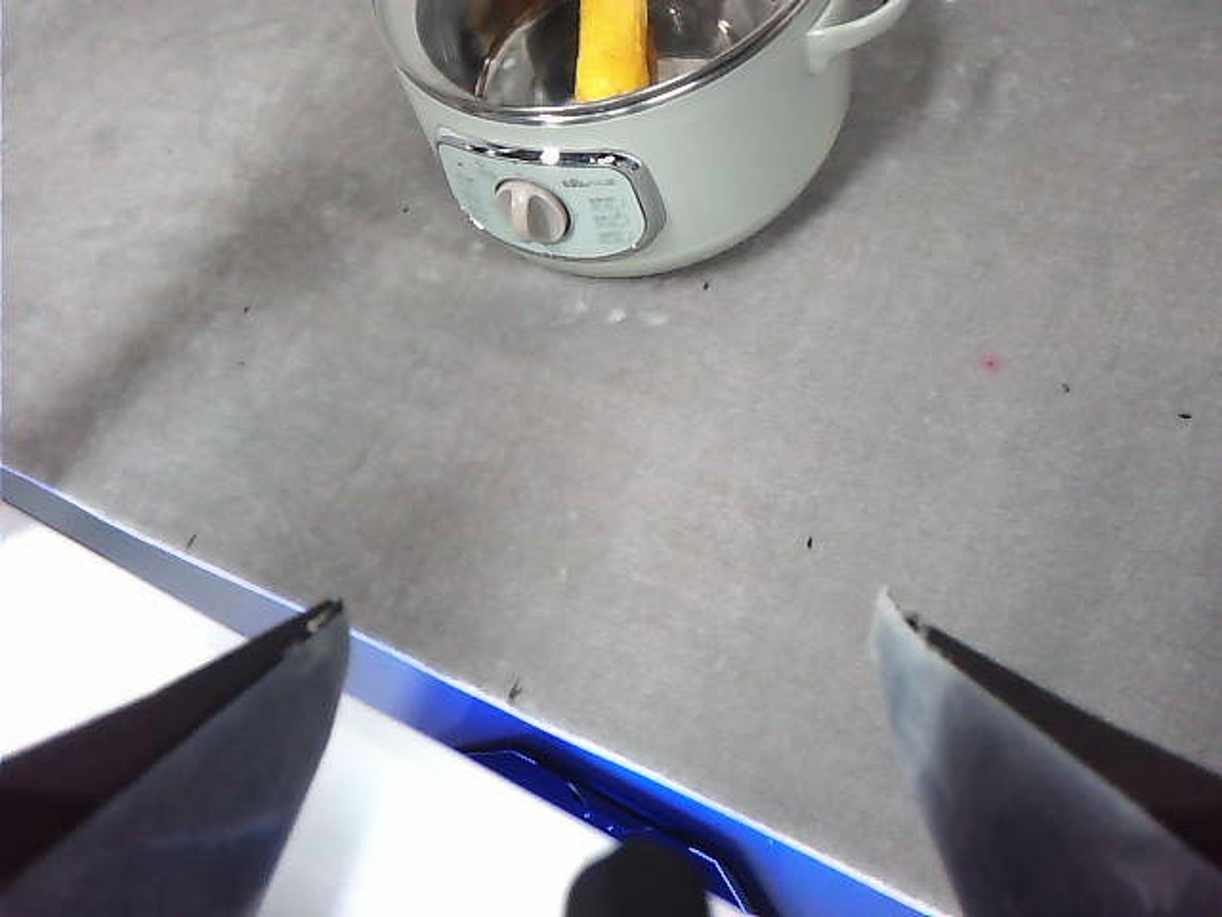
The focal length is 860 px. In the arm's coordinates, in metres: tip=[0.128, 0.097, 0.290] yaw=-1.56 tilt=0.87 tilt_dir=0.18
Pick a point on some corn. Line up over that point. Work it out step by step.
Corn: at (613, 44)
Spot straight below the gripper: (741, 804)
Error right in the picture ≈ -0.043 m
Error up in the picture ≈ 0.377 m
Picture right, in the arm's axes = (cos(yaw), sin(yaw)) = (cos(-1.56), sin(-1.56)) = (0.011, -1.000)
Picture up, in the arm's axes = (-sin(yaw), cos(yaw)) = (1.000, 0.011)
Move = error right · picture right + error up · picture up = -0.043 · (0.011, -1.000) + 0.377 · (1.000, 0.011) = (0.377, 0.047) m
Goal = tip + move = (0.128, 0.097) + (0.377, 0.047) = (0.505, 0.144) m
Length of the move = √(0.377² + 0.047²) = 0.380 m
Already lined up (within 0.02 m)? 0.380 ≥ 0.02, so no
